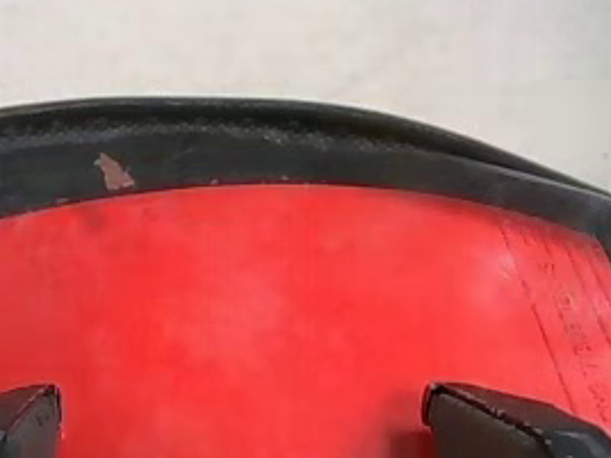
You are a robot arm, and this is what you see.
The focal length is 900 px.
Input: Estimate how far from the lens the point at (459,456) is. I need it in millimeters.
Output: Roughly 100 millimetres.
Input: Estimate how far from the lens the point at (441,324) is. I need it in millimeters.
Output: Roughly 123 millimetres.
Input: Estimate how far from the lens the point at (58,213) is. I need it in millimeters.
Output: Roughly 130 millimetres.
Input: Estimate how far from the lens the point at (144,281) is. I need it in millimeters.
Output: Roughly 124 millimetres.
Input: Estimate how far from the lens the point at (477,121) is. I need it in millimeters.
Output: Roughly 171 millimetres.
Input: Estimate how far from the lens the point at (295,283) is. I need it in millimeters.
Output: Roughly 125 millimetres.
